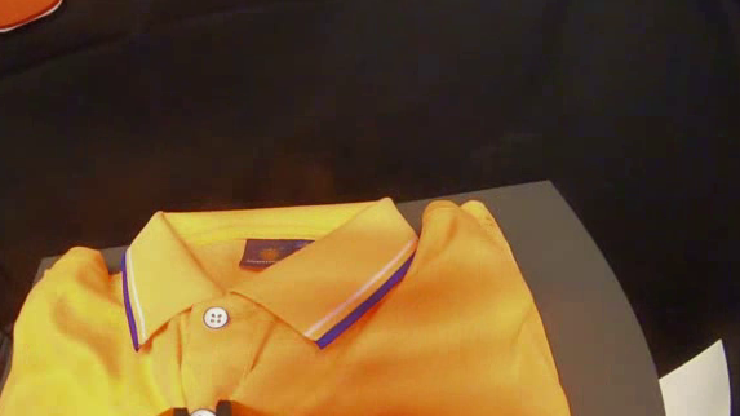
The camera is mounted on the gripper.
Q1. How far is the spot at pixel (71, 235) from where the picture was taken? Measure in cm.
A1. Around 61.7 cm.

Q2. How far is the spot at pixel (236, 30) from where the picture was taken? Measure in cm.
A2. Around 46.0 cm.

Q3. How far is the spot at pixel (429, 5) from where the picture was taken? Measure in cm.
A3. Around 50.6 cm.

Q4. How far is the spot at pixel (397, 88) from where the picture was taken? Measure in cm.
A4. Around 58.6 cm.

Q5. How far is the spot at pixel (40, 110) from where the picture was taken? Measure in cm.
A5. Around 43.8 cm.

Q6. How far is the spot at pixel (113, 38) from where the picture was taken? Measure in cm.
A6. Around 41.1 cm.

